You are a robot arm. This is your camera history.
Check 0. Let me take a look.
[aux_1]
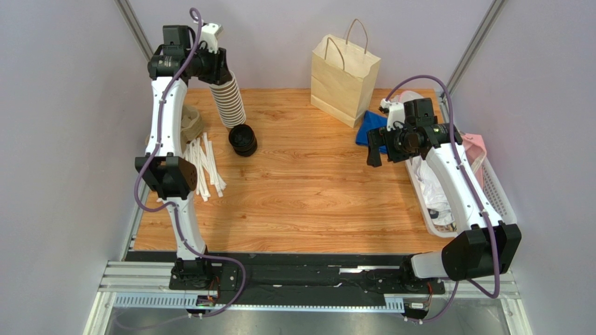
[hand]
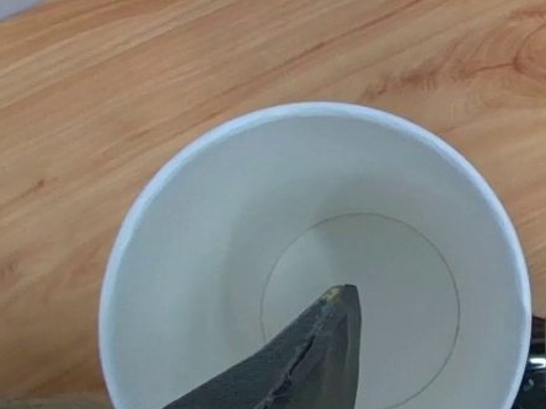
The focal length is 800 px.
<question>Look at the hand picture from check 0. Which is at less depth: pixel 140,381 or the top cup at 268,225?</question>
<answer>Going with pixel 140,381.</answer>
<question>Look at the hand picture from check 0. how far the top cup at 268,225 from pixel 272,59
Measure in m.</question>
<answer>About 0.252 m apart.</answer>
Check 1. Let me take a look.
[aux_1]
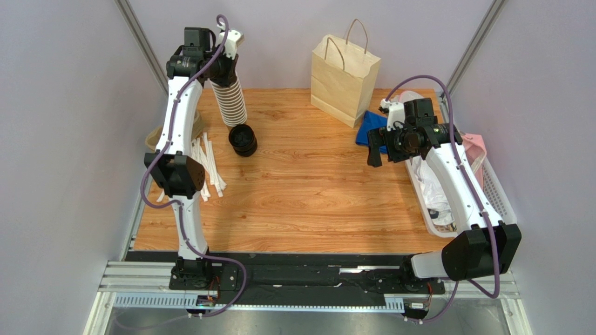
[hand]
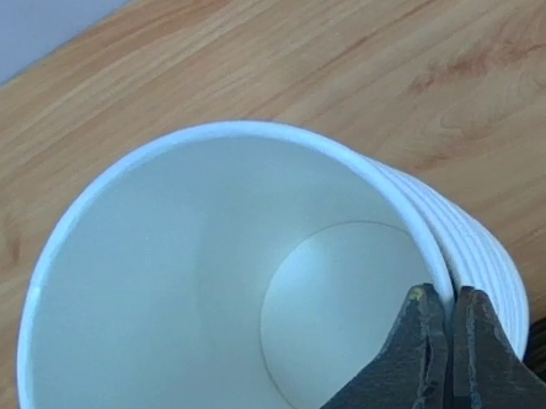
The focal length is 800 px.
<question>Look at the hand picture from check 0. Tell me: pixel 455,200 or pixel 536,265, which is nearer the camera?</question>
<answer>Pixel 455,200 is nearer the lens.</answer>
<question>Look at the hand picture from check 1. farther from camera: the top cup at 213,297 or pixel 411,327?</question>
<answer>The top cup at 213,297 lies farther out.</answer>
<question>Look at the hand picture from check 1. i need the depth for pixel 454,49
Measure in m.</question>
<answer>The depth is 0.421 m.</answer>
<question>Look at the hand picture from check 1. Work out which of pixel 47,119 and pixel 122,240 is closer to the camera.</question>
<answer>The closer one is pixel 122,240.</answer>
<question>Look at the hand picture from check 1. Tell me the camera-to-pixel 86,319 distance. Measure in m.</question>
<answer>Approximately 0.170 m.</answer>
